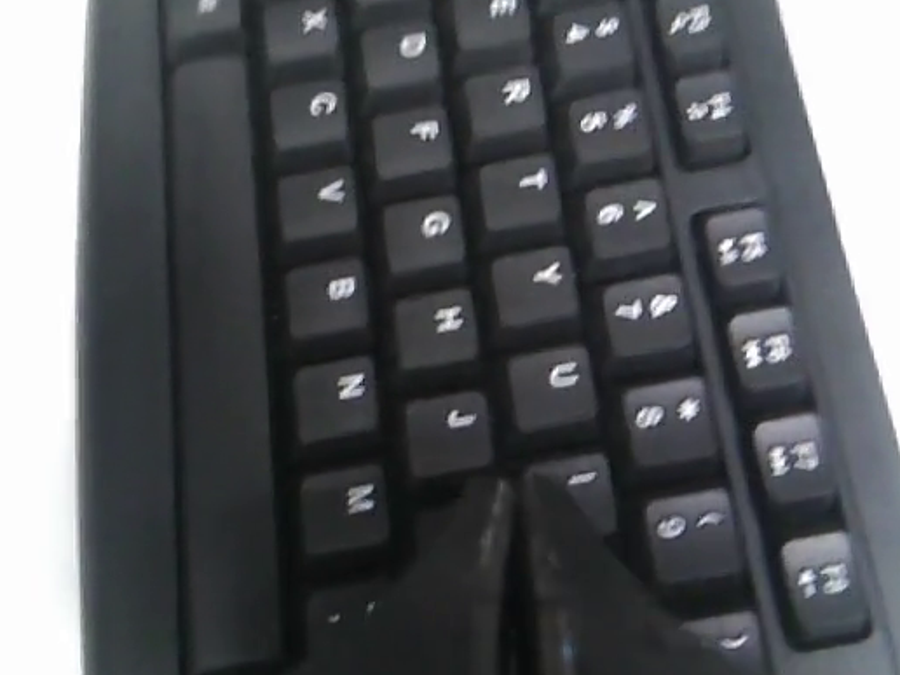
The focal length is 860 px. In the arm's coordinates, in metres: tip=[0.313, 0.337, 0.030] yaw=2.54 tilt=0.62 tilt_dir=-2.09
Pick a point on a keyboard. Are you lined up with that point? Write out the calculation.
Keyboard: pixel (433, 222)
Going straight down, the gripper lands at: (518, 583)
Error right in the image ≈ -0.017 m
Error up in the image ≈ 0.065 m
Image right, in the arm's axes = (cos(yaw), sin(yaw)) = (cos(2.54), sin(2.54)) = (-0.824, 0.566)
Image up, in the arm's axes = (-sin(yaw), cos(yaw)) = (-0.566, -0.824)
Move = error right · image right + error up · image up = -0.017 · (-0.824, 0.566) + 0.065 · (-0.566, -0.824) = (-0.023, -0.063) m
Target = tip + move = (0.313, 0.337) + (-0.023, -0.063) = (0.290, 0.274) m
Distance to move = √((-0.023)² + (-0.063)²) = 0.067 m
Lined up (within 0.02 m)? 0.067 ≥ 0.02, so no
